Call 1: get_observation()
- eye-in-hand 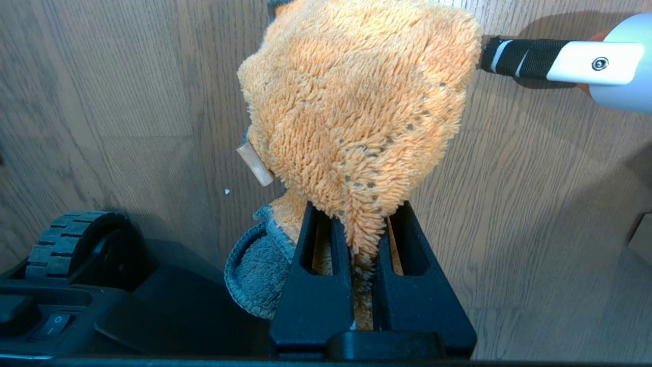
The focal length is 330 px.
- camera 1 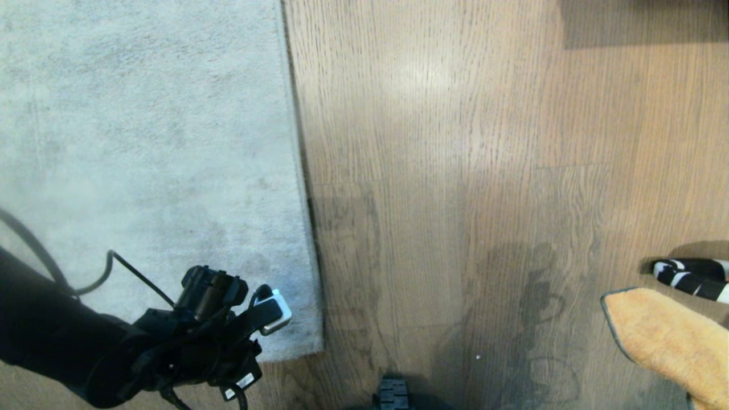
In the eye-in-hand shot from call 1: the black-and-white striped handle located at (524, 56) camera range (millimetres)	291
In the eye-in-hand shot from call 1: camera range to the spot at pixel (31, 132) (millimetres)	429
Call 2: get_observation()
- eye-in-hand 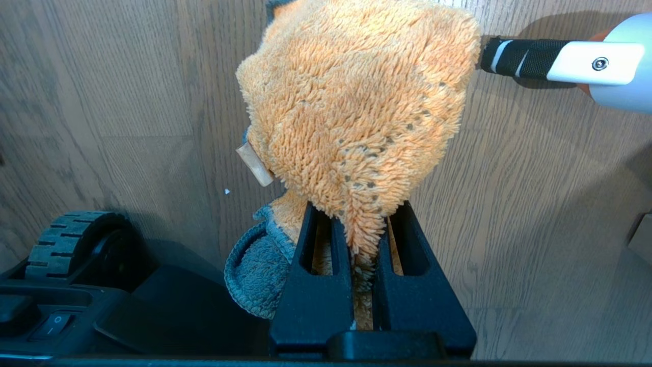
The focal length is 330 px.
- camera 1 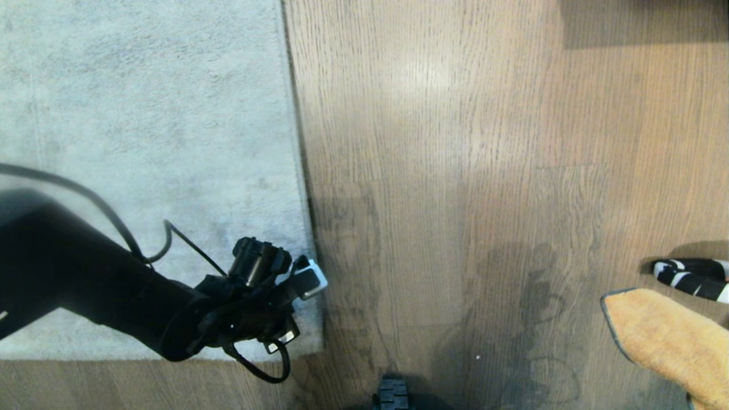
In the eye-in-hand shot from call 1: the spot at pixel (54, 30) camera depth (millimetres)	374
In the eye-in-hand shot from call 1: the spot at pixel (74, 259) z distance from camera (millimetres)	380
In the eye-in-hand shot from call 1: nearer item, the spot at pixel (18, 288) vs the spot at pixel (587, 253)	spot at pixel (18, 288)
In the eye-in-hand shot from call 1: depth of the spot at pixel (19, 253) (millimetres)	519
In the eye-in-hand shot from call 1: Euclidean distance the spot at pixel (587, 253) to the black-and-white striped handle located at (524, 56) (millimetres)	363
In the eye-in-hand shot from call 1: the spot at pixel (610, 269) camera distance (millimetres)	500
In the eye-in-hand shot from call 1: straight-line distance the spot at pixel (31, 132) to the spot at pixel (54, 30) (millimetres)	145
